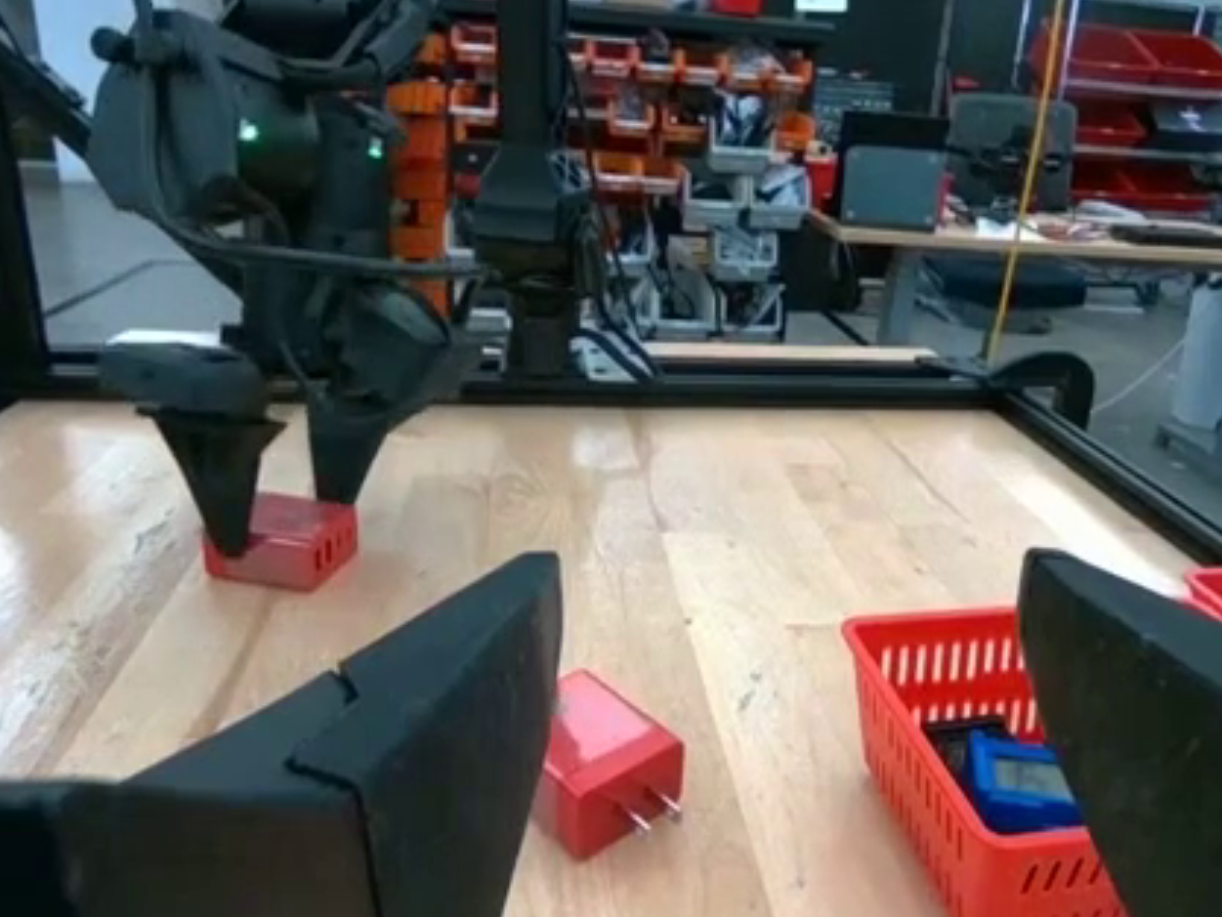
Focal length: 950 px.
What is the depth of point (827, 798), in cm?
34.2
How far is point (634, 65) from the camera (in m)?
2.182
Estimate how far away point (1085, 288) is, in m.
3.141
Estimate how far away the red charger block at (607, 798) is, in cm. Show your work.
Physical size: about 4.9 cm
Opposite edges: (597, 851), (627, 704)
Apparent size = sqrt((627 - 597)^2 + (851 - 704)^2) = 150 px
Distance = focal length * physical size / apparent size = 950 * 4.9 / 150 = 31.0 cm
